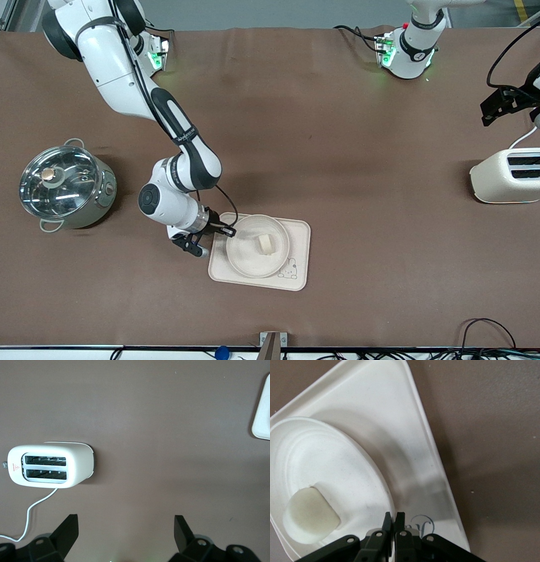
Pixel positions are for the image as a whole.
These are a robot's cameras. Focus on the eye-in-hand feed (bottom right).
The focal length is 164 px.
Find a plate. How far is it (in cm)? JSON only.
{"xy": [299, 429], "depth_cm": 17.5}
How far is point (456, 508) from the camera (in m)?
0.142
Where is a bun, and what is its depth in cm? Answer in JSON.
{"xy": [310, 516], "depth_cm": 18.5}
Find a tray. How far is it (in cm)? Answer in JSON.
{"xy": [397, 418], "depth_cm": 14.2}
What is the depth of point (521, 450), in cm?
11.4
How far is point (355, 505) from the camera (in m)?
0.190
